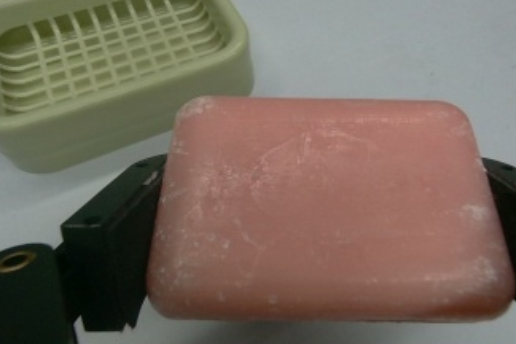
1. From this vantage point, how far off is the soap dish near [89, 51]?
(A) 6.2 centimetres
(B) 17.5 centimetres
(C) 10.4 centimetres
B
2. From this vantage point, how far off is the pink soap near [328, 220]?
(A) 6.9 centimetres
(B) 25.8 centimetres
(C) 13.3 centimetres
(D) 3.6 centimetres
A
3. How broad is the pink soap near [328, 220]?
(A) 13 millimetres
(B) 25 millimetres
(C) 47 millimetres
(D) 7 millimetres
C
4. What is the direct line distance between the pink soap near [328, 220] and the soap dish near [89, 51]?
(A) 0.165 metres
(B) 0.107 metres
A
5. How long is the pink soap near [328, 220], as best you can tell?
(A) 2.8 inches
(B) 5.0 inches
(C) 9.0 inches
A
